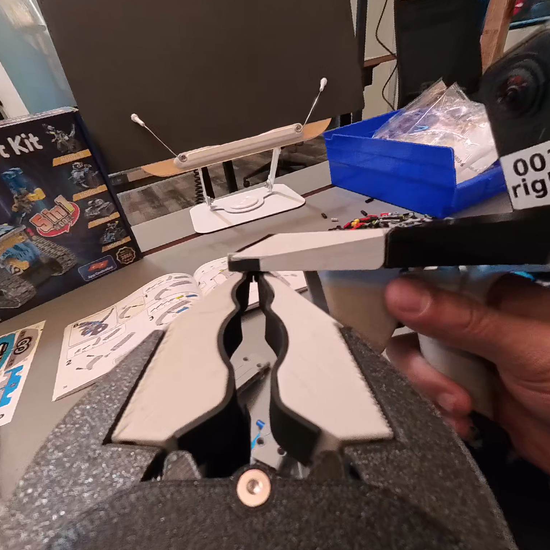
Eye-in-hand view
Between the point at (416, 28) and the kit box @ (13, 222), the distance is 1743 millimetres.
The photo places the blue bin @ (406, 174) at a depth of 468 millimetres.
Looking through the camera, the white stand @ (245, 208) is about 601 millimetres away.
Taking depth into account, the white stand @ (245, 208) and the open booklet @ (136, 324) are 346 millimetres apart.
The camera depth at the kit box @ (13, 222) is 364 millimetres.
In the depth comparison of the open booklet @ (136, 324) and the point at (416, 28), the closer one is the open booklet @ (136, 324).
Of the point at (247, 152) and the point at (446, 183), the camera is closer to the point at (446, 183).
